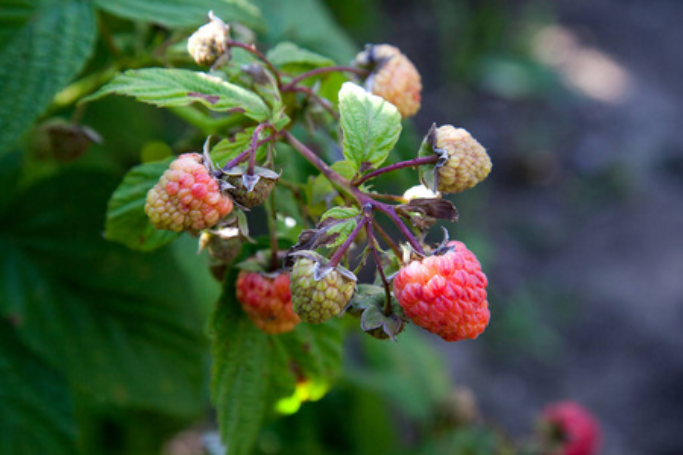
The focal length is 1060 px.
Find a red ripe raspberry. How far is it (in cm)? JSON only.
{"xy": [445, 293], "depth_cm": 21.5}
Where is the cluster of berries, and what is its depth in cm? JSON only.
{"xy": [311, 276], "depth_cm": 21.2}
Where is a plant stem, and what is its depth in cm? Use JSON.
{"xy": [352, 190], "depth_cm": 23.1}
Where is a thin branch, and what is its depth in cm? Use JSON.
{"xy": [380, 269], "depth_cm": 22.0}
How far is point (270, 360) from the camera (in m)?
0.265
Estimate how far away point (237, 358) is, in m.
0.256
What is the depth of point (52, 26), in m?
0.280
